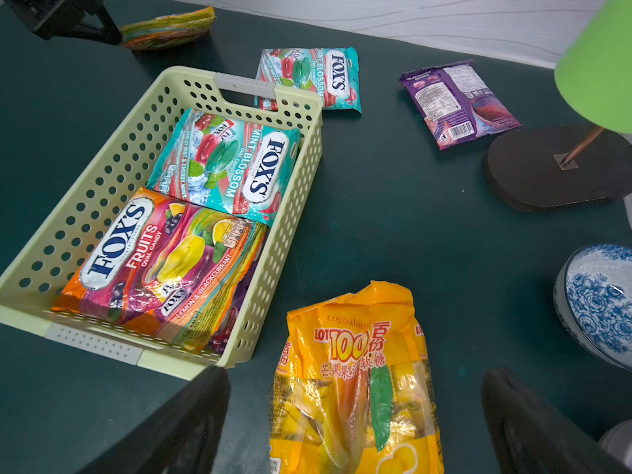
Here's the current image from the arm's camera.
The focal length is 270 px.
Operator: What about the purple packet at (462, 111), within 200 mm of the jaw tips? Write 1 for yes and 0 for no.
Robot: 0
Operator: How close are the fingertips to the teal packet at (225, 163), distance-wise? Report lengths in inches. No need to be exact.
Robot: 12 in
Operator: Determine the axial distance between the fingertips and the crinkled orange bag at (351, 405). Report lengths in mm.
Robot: 78 mm
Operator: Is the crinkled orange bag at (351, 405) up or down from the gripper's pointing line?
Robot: down
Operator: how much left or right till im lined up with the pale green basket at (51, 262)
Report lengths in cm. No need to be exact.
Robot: 29 cm left
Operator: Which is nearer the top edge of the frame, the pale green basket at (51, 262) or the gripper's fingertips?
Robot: the pale green basket at (51, 262)
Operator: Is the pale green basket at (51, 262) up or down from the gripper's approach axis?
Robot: down
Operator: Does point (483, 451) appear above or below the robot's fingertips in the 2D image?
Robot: below
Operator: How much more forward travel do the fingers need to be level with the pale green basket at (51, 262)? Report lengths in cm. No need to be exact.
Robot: 15 cm
